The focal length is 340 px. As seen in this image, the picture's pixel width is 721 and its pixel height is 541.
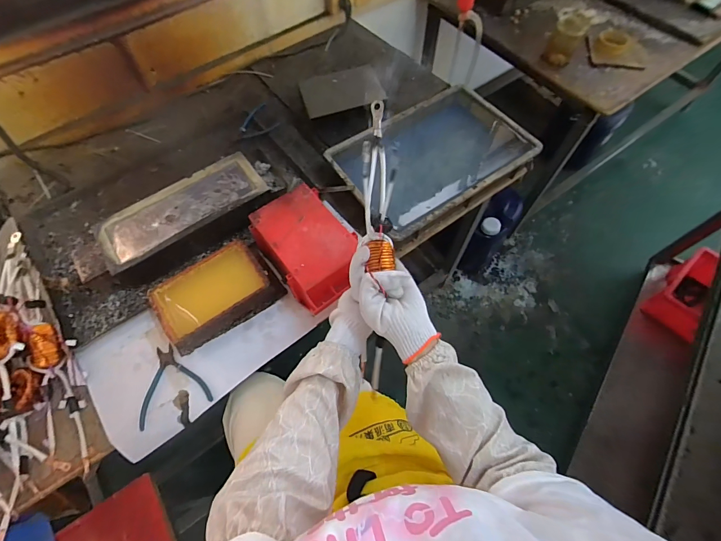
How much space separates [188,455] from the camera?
1.262 m

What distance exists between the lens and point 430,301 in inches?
63.77

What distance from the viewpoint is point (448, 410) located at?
1.311 ft

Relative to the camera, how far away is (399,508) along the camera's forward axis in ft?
0.943

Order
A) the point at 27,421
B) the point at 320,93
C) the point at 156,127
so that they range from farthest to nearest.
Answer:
the point at 156,127 > the point at 320,93 > the point at 27,421

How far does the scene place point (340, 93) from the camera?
2.909 feet

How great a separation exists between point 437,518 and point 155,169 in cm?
96.8

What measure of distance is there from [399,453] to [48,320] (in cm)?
72.3

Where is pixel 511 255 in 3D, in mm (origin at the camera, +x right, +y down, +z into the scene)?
(777, -80, 1762)

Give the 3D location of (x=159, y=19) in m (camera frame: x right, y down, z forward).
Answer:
(-0.528, -0.659, 0.902)

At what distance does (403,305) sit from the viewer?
43.2 cm

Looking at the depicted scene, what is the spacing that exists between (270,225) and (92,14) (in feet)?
2.371

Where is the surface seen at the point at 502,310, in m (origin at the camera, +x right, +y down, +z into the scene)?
(0.661, 0.188, 1.600)

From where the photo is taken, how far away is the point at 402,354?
1.351ft

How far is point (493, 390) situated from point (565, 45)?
1258 mm

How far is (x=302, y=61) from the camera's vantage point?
3.740 feet

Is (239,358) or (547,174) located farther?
(547,174)

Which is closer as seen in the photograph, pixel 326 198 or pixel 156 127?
pixel 326 198

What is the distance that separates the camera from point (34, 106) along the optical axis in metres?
0.869

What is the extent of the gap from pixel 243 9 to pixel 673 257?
2165 mm

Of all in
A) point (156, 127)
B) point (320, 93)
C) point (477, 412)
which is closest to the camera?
point (477, 412)

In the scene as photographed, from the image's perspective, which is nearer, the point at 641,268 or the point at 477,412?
the point at 477,412

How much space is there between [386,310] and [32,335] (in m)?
0.676
